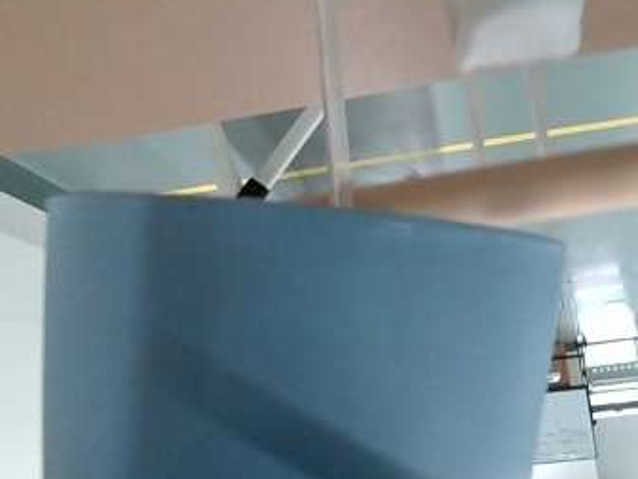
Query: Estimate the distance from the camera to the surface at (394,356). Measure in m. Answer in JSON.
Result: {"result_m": 0.079}
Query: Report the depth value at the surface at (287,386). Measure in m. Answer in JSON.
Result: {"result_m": 0.078}
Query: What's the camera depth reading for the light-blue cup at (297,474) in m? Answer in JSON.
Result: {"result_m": 0.079}
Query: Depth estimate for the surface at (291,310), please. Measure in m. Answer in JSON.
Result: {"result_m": 0.077}
